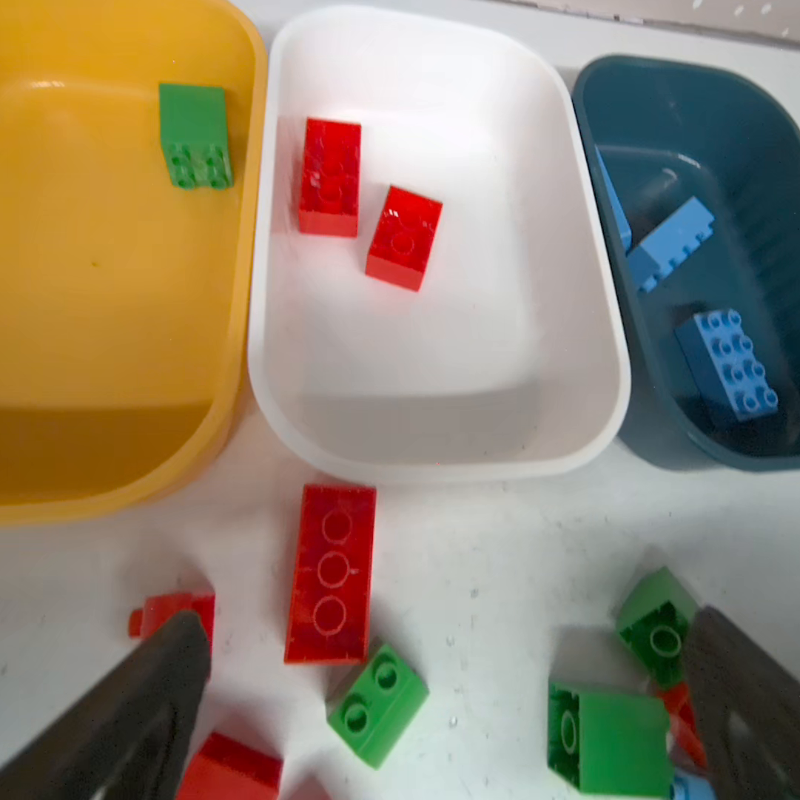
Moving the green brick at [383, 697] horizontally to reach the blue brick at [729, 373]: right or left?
right
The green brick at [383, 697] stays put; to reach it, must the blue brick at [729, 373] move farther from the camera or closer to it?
closer
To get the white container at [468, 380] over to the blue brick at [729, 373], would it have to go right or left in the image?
right
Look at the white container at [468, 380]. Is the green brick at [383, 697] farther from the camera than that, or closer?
closer
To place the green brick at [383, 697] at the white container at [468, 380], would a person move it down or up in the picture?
up
